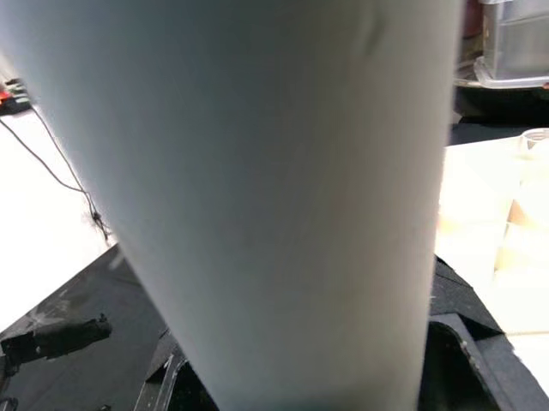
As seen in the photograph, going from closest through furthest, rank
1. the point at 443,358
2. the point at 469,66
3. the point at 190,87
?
the point at 190,87 < the point at 443,358 < the point at 469,66

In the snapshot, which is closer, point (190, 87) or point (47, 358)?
point (190, 87)

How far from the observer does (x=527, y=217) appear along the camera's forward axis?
335mm

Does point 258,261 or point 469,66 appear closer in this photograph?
point 258,261

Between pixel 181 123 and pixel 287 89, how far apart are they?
1.4cm

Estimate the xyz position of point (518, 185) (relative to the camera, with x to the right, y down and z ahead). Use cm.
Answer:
(26.5, -1.6, 37.7)

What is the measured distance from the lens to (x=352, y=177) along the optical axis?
0.049m

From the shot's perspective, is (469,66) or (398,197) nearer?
(398,197)

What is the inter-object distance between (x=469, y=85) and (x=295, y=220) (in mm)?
647

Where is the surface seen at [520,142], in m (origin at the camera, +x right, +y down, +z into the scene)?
(0.313, -0.073, 0.443)

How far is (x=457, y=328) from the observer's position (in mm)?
62

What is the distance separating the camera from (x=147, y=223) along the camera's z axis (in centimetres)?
5.1

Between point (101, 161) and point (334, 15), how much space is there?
36mm

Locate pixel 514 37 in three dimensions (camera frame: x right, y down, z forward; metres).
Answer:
(0.361, -0.246, 0.527)

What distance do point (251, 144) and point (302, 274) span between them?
0.071ft

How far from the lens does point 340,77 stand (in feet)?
0.143

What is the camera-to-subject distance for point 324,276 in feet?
0.176

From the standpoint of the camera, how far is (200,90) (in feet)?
0.138

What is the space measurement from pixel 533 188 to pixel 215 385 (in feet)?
1.360

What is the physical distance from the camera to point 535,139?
0.438 metres

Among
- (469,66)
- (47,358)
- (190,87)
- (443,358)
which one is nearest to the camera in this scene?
(190,87)

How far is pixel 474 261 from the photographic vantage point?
304mm

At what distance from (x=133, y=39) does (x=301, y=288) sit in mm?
41
